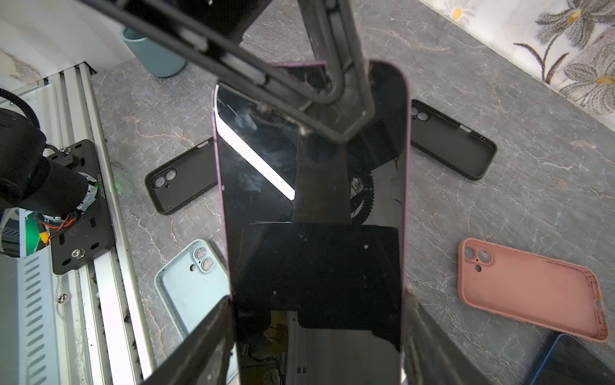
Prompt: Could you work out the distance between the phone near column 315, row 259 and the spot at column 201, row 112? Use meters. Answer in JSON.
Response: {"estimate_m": 0.396}

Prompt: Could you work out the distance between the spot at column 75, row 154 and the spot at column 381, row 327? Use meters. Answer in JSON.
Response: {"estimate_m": 0.501}

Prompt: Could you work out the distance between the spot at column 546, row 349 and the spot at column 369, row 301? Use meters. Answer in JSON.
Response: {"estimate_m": 0.292}

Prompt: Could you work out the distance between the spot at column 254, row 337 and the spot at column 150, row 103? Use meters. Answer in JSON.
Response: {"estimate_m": 0.468}

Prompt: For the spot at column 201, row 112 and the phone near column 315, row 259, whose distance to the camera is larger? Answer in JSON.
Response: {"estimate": "spot at column 201, row 112"}

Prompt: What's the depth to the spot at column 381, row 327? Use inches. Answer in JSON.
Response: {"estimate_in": 3.6}

